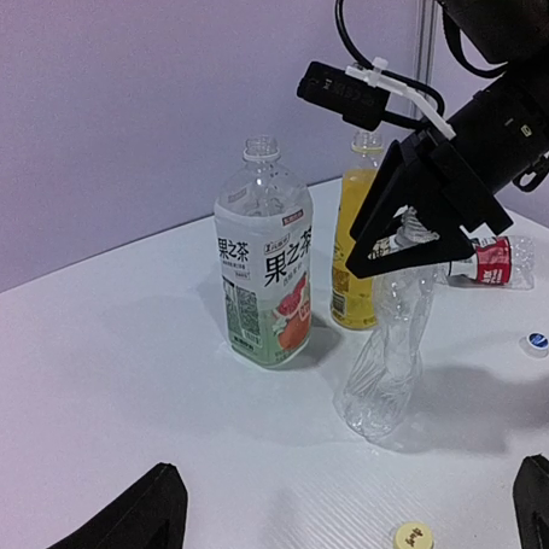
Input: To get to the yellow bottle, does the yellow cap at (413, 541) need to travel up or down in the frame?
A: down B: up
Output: B
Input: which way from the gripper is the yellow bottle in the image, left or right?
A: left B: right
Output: B
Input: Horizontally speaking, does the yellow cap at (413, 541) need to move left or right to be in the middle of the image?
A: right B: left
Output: B
